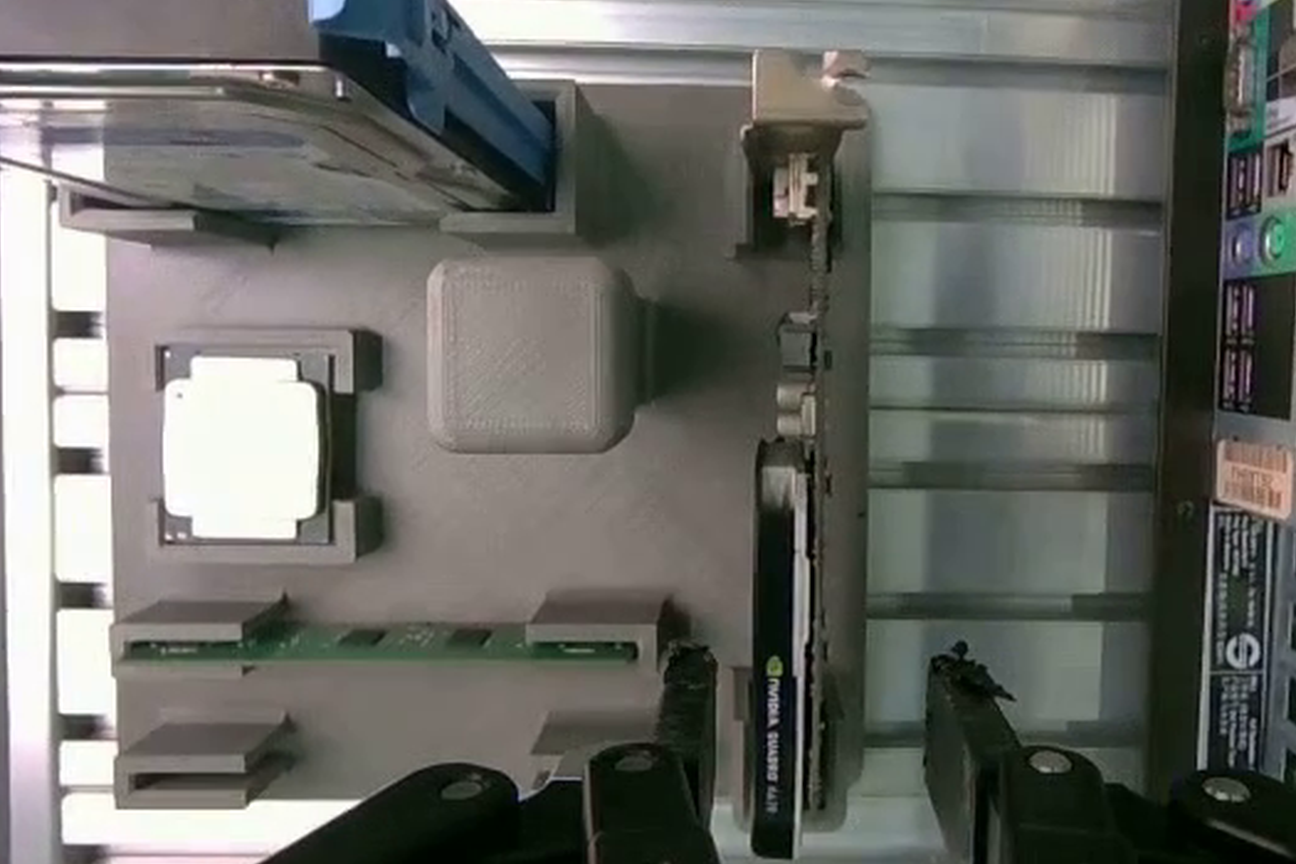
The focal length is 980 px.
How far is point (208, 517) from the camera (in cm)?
26.3
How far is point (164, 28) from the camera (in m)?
0.127
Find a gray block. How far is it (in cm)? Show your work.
Location: (531, 336)
Edges: (428, 354), (640, 354)
Apparent size = 640 - 428 = 212 px
Physical size ~ 3.1 cm
Distance = focal length * physical size / apparent size = 980 * 3.1 / 212 = 14.3 cm
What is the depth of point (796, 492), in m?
0.209
